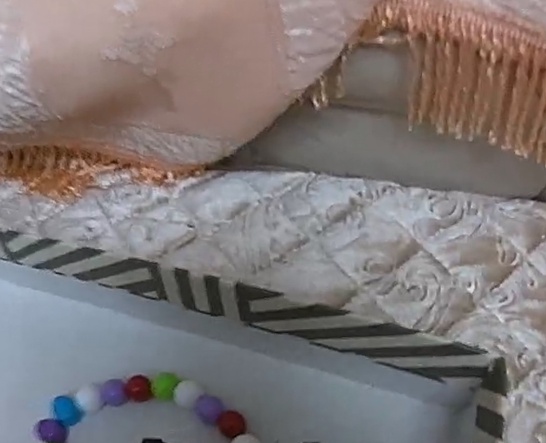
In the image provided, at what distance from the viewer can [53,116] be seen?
19.9cm

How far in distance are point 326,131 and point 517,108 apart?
8.2cm

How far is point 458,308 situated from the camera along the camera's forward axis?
183mm

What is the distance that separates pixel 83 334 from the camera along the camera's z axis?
0.584 feet

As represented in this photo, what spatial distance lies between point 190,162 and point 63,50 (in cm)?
8.2

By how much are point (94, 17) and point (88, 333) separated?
11.9 centimetres

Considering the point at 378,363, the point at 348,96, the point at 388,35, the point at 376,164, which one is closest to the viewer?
the point at 378,363

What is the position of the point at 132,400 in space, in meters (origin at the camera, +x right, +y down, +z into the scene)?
(-0.047, 0.059, 0.158)

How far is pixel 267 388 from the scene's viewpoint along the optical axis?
0.524 feet

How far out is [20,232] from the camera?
0.174 metres

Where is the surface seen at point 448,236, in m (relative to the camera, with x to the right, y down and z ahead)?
(0.074, 0.004, 0.208)

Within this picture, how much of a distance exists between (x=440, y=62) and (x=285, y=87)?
0.058 m

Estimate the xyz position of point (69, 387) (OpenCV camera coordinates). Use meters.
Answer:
(-0.072, 0.057, 0.164)

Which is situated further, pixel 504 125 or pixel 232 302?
pixel 504 125

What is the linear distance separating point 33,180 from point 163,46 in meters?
0.140

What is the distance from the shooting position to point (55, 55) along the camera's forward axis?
0.178 metres

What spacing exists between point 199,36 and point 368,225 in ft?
0.340

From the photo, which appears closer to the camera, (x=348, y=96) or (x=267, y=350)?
(x=267, y=350)

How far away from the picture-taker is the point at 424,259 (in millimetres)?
200

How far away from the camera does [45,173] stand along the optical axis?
269 mm

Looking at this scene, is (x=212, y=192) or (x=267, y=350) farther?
(x=212, y=192)

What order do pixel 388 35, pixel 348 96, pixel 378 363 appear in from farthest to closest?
pixel 348 96, pixel 388 35, pixel 378 363

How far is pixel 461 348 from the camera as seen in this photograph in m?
0.131
